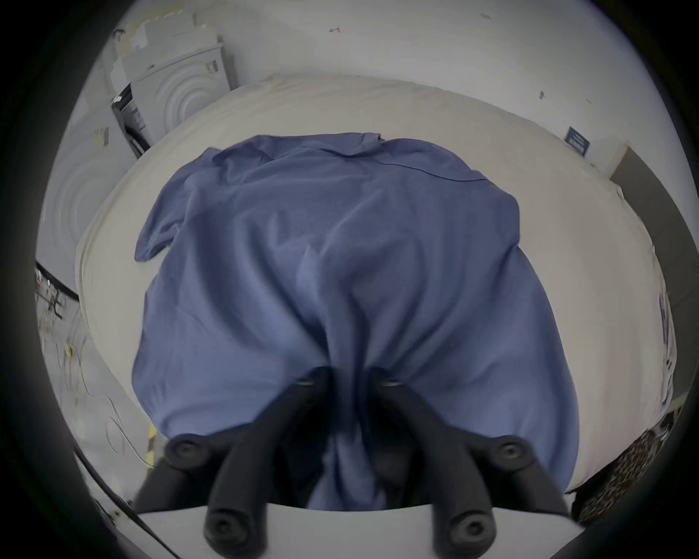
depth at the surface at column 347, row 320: 0.136 m
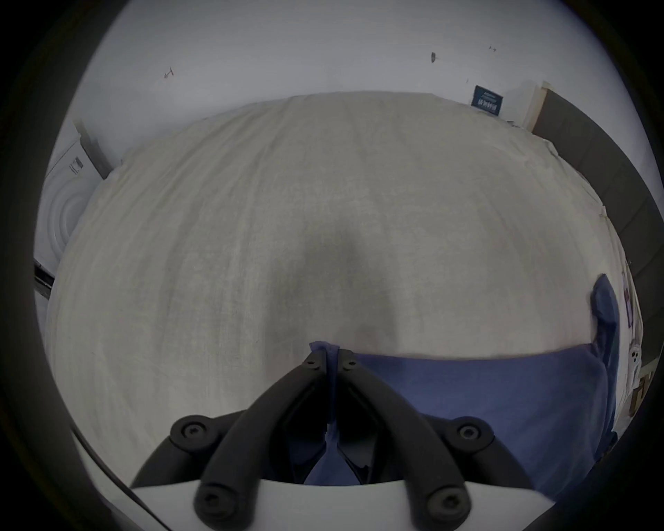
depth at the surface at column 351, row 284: 0.142 m
